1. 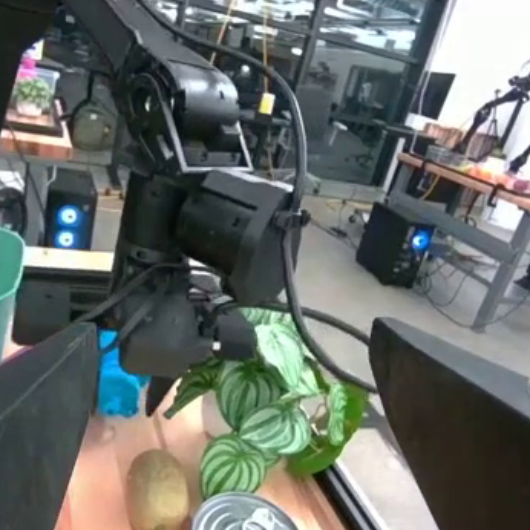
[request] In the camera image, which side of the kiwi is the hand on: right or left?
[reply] right
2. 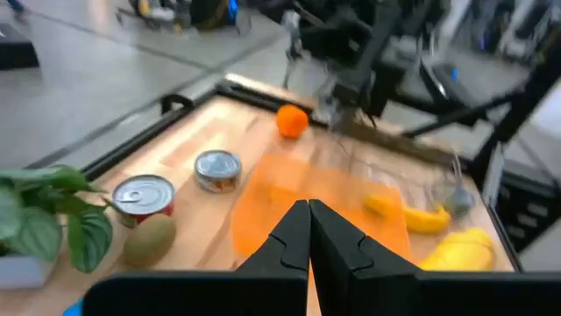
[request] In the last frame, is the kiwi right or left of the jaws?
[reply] left
